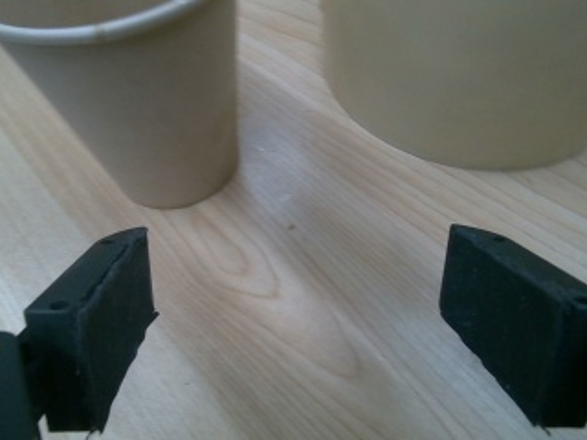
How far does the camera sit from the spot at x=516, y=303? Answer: 8 centimeters
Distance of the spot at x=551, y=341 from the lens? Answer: 7 centimeters
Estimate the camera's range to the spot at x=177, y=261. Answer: 14 centimeters
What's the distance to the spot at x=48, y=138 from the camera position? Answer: 17 centimeters
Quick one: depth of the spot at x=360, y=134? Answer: 18 centimeters
